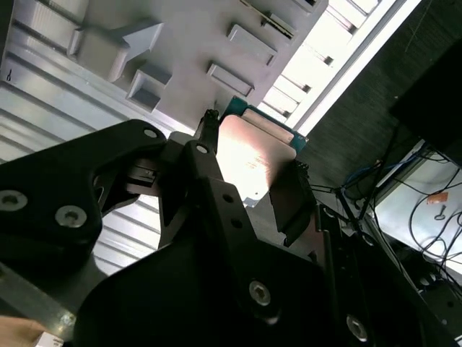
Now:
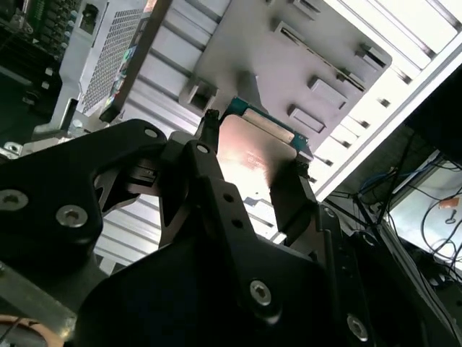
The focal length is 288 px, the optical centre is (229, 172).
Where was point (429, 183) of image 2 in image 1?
[416, 177]
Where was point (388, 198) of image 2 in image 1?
[371, 192]
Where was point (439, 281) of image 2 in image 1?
[430, 281]
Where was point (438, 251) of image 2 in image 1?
[427, 250]
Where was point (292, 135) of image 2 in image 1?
moved
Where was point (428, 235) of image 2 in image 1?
[416, 232]
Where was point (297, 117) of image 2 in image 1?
[217, 76]
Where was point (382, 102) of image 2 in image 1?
[325, 60]
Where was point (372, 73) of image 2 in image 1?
[305, 17]
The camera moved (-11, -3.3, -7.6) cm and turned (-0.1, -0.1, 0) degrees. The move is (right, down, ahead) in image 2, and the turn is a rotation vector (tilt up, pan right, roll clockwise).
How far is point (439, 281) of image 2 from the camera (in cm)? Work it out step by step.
Same point in image 1: (430, 281)
Lens distortion: small
Without the rotation = (430, 281) rotated by (0.1, 0.1, 0) degrees = (431, 281)
Shift in x = 431 - 439 = -8 px, too small to triangulate
Depth ≈ 178.6 cm
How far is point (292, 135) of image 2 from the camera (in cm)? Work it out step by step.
Same point in image 1: it moved, so can't triangulate
Depth ≈ 14.3 cm
